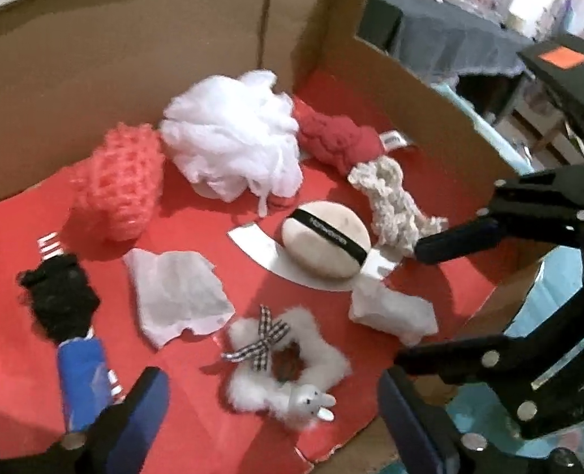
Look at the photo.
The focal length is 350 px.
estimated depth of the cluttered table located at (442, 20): 65.1 cm
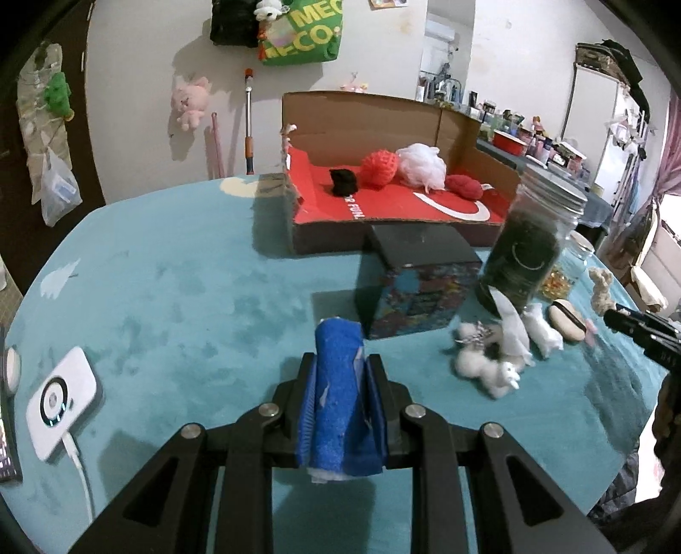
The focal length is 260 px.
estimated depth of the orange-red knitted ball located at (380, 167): 32.4 cm
